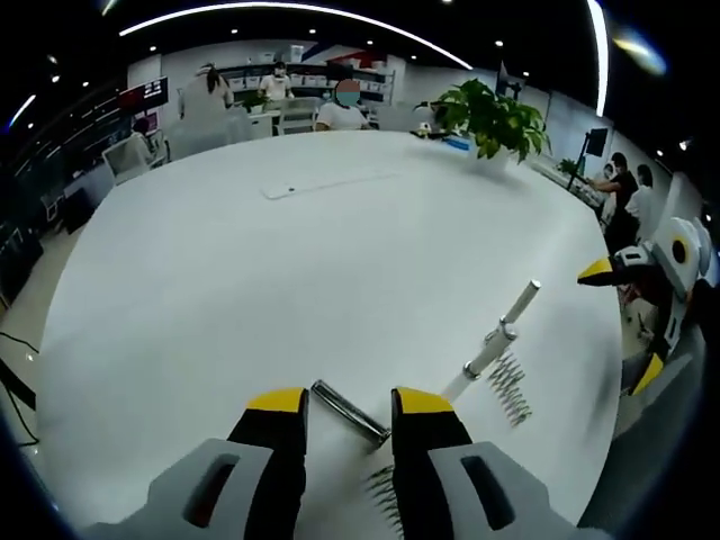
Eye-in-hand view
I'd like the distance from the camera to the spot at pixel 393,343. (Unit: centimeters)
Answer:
18.3cm
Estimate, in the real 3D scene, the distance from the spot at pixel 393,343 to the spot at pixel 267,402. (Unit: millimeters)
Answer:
119mm
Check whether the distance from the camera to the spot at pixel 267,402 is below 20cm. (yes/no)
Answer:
yes
